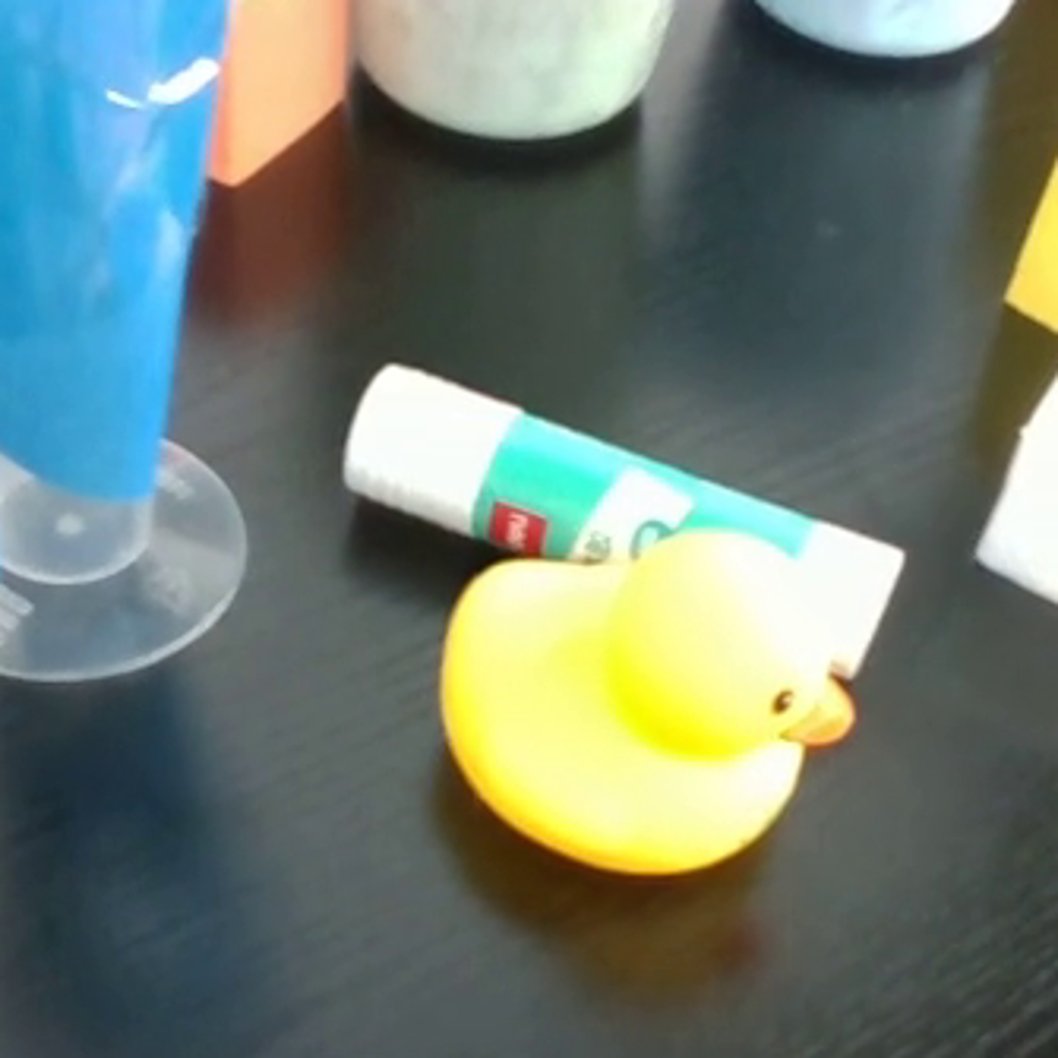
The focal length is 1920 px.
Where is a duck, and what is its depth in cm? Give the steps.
Pixel: (636, 709)
Opposite edges: (445, 741), (832, 678)
Span in pixels = √((832 - 445)² + (741 - 678)²) = 392 px
Real span ≈ 5.3 cm
Distance from the camera = focal length · real span / span in pixels = 1920 · 5.3 / 392 = 26.0 cm
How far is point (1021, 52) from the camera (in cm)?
41.5
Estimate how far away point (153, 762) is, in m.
0.263
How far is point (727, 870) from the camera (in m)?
0.263
